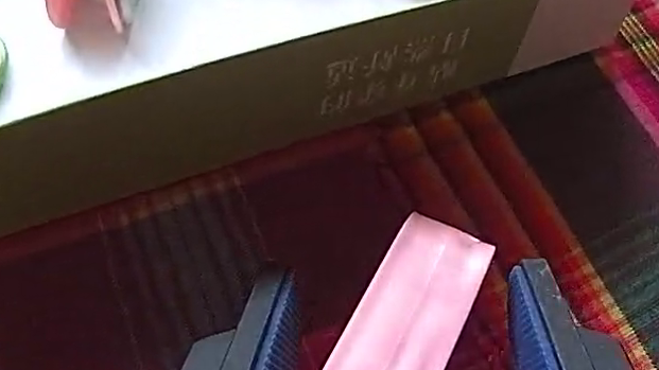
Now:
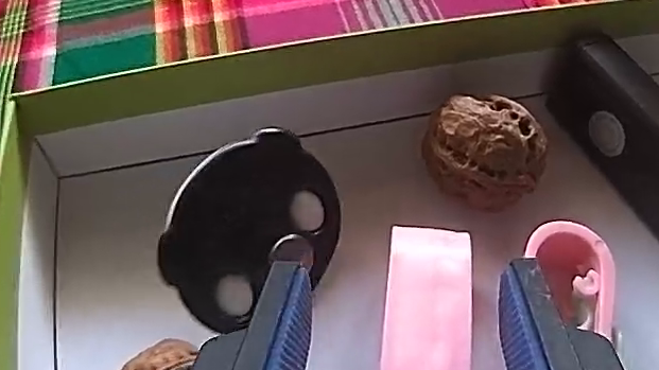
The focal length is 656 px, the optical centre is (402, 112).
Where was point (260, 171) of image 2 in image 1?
out of view
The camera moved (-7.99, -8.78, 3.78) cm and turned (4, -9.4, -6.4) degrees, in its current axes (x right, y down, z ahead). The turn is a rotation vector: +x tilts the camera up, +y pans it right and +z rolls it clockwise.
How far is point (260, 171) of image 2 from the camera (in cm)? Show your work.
Match in image 1: out of view, so can't triangulate
Estimated depth ~ 14.0 cm
